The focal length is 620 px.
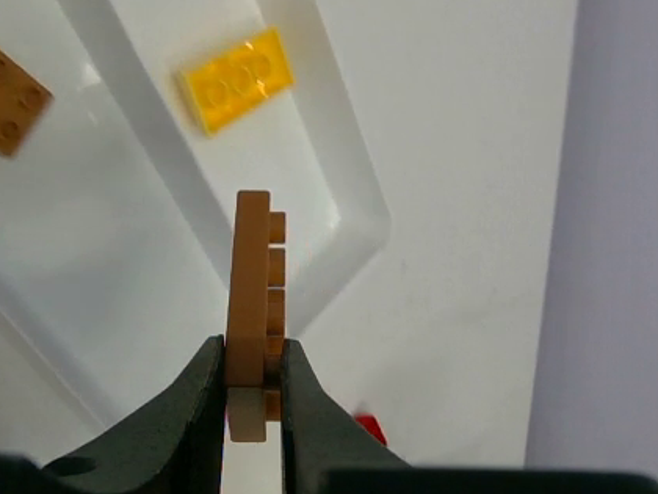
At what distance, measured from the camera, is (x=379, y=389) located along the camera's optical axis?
461 mm

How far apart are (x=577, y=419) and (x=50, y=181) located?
2.059ft

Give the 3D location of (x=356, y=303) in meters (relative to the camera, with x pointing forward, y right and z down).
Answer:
(0.425, 0.018, 0.039)

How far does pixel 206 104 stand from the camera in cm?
28.6

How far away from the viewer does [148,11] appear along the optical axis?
0.898 ft

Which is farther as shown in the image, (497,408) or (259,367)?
(497,408)

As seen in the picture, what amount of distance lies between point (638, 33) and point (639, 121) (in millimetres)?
85

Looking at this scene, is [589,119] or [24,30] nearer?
[24,30]

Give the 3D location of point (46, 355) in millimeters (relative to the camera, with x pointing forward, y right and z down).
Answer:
(256, -123, 47)

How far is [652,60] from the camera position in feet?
2.050

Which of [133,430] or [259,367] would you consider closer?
[133,430]

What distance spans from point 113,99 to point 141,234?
6.3cm

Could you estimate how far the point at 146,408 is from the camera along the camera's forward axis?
0.094m

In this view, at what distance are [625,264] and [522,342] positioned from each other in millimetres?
132

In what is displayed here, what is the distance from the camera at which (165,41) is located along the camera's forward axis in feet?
0.923

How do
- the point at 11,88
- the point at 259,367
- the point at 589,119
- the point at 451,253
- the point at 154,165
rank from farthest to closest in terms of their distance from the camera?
1. the point at 589,119
2. the point at 451,253
3. the point at 154,165
4. the point at 11,88
5. the point at 259,367

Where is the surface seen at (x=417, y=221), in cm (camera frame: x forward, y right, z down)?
(46.8, 6.5, -1.8)

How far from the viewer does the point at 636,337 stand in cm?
64.6

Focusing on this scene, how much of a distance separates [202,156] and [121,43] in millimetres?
77

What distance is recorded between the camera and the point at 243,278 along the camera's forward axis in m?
0.154

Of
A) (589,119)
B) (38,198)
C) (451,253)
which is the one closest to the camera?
(38,198)

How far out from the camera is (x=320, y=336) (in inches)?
15.82

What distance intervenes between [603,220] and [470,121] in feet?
0.798
